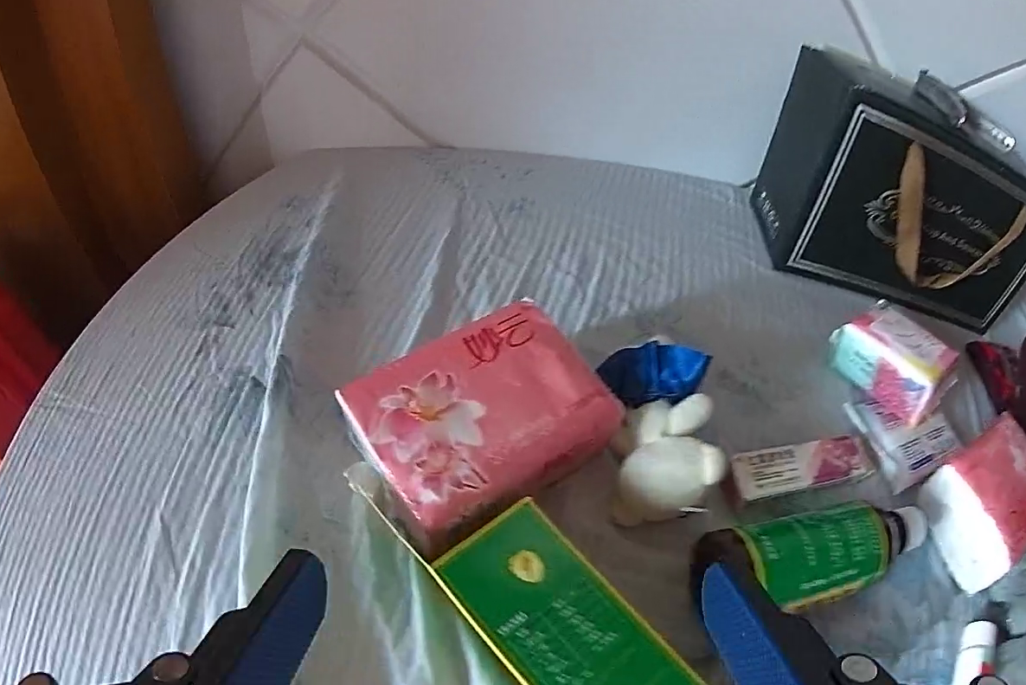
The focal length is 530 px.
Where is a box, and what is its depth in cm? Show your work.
Position in the image: (490, 411)
Opposite edges: (383, 474), (578, 355)
Size in pixels = sqrt((578 - 383)**2 + (474 - 355)**2) = 228 px
True size ~ 11.4 cm
Depth = focal length * true size / size in pixels = 530 * 11.4 / 228 = 26.5 cm
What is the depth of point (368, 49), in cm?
40.7
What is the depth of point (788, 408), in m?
0.328
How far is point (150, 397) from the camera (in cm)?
31.3
